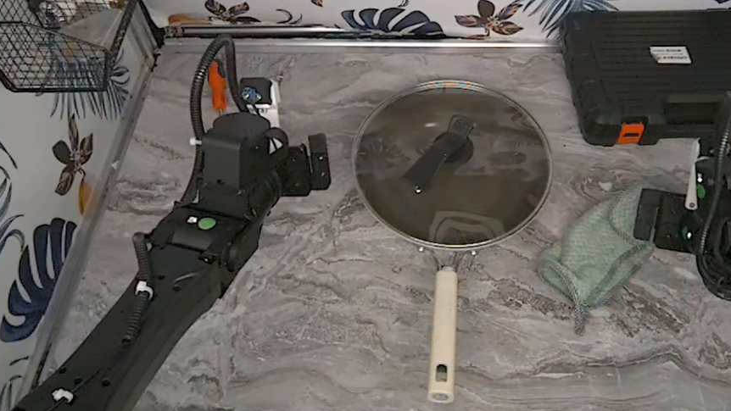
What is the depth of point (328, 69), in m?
1.22
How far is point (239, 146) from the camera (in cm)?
60.5
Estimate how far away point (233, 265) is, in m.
0.59
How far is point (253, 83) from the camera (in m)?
0.72
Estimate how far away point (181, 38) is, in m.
1.29
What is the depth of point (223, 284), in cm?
58.6
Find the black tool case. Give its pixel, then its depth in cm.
(691, 75), 111.4 cm
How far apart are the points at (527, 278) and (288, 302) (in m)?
0.35
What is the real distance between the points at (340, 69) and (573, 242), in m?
0.55
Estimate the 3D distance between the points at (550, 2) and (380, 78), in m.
0.35
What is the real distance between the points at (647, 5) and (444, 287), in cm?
70.9
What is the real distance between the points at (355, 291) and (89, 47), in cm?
48.5
